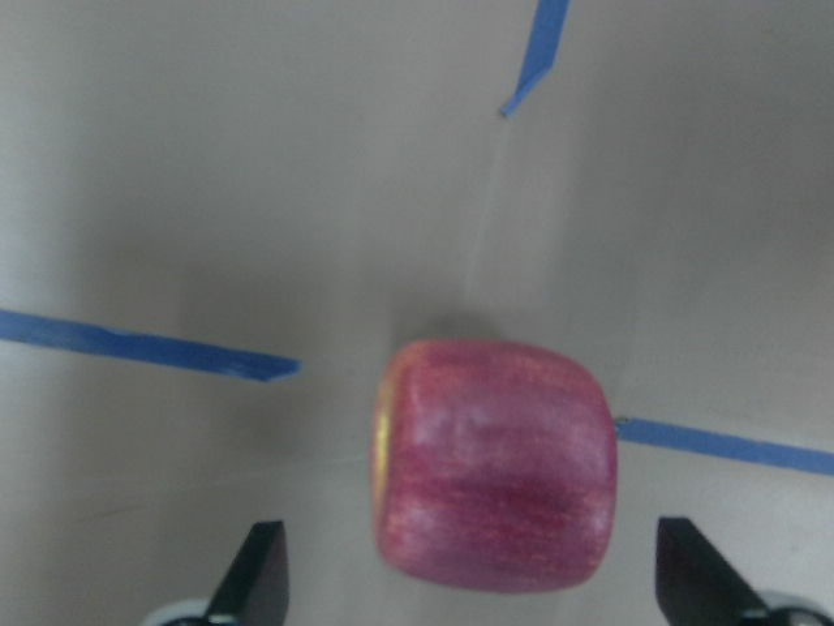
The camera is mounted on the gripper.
Estimate the distance from the fingertips to the apple. The apple is 0.024 metres away.
